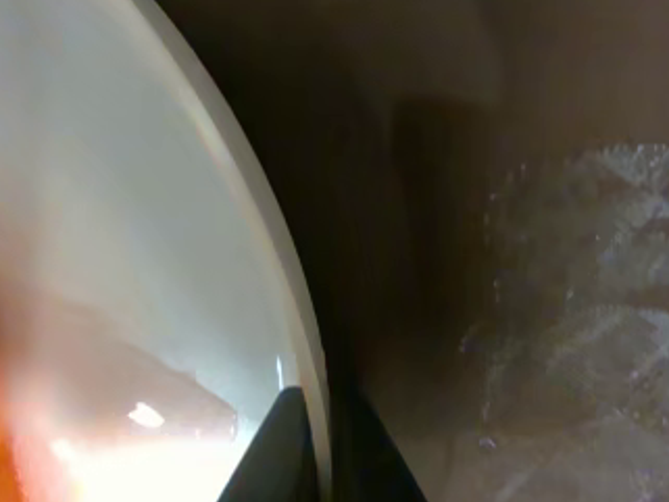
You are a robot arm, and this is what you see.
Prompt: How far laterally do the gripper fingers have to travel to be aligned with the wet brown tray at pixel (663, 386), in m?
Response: Probably 0.043 meters right.

